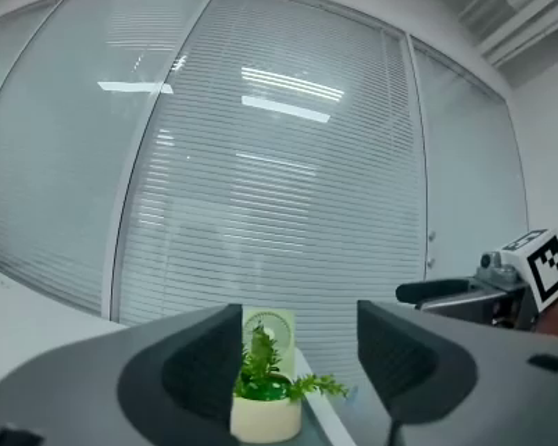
The actual distance between point x=339, y=150 and point x=132, y=132 is close to sixty-six centimetres.
The actual distance between point x=336, y=361 and point x=328, y=332 is close to ten centimetres.
The actual distance between point x=264, y=116 and point x=489, y=170 is close to one hundred centimetres.
Point x=328, y=332 appears at a camera distance of fifty-five centimetres.
The depth of point x=163, y=31 is fifty-eight centimetres.
